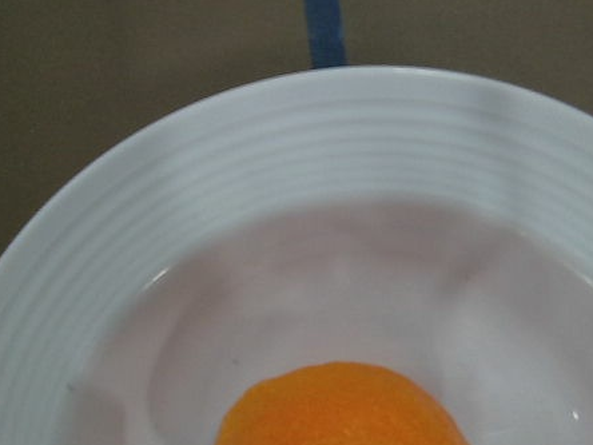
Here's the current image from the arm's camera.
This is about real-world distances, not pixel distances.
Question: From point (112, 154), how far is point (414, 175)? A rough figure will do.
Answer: Close to 7 centimetres.

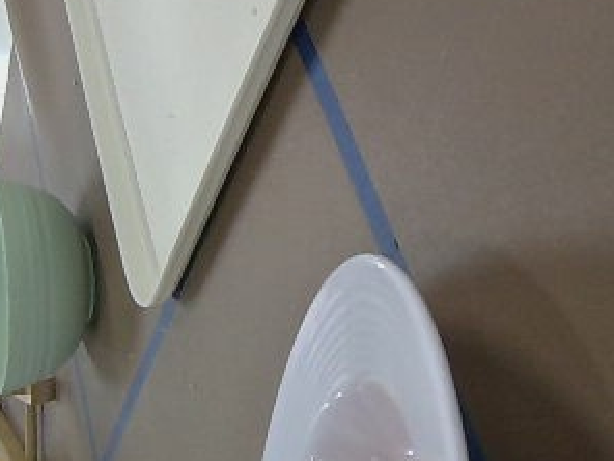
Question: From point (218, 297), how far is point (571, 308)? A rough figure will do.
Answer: Close to 23 centimetres.

